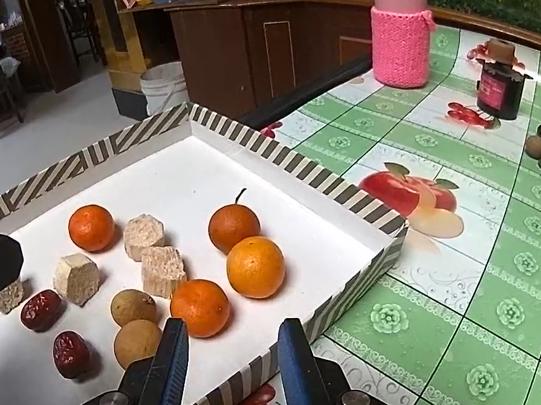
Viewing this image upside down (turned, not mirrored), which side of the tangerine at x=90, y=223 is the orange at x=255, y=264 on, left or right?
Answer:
left
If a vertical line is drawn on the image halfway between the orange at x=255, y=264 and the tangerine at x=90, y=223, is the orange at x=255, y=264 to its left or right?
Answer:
right
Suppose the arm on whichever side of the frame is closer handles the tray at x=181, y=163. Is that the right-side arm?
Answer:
no
